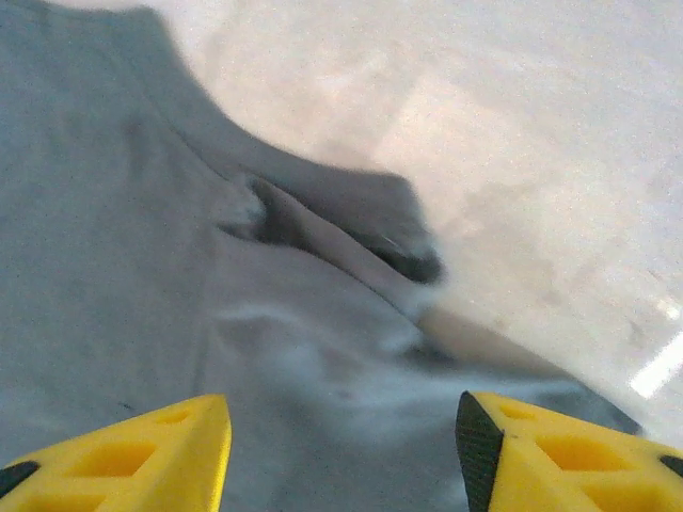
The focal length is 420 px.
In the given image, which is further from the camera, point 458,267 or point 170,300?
point 170,300

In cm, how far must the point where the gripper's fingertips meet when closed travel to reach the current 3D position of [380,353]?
9.8

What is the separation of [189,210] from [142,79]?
0.07 meters

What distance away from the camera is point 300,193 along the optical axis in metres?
0.19

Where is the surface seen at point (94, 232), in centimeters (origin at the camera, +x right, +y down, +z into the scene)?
(-14.1, -1.5, 24.3)

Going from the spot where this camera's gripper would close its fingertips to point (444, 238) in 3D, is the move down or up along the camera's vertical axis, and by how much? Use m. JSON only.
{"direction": "up", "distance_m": 0.043}

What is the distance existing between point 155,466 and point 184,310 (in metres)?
0.17

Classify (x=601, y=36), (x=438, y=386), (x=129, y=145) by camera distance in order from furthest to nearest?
(x=129, y=145) > (x=438, y=386) > (x=601, y=36)

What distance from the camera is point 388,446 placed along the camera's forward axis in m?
0.19

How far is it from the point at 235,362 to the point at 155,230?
0.08 metres

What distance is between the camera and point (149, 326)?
0.23m

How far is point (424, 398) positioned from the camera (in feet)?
0.60

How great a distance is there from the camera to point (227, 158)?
0.676 ft

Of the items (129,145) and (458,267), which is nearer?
(458,267)

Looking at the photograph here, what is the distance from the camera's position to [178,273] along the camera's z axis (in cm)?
22.4

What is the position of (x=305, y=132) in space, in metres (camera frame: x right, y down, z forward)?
(-0.014, -0.057, 0.190)

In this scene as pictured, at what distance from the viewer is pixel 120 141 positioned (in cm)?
22.9

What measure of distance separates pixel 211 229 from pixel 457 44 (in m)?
0.14

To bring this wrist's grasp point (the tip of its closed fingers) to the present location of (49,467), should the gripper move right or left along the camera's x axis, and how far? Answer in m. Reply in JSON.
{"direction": "left", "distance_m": 0.045}

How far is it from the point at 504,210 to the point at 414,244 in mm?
38

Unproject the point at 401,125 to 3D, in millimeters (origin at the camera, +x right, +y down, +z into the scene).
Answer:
(27, -55, 175)

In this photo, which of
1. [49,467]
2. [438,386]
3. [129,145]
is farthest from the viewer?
[129,145]

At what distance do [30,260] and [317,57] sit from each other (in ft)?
0.73

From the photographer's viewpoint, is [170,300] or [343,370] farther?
[170,300]

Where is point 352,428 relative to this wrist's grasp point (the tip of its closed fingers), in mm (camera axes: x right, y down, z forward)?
(6, 46, 105)

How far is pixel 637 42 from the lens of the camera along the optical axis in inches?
5.68

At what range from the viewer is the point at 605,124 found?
0.493 ft
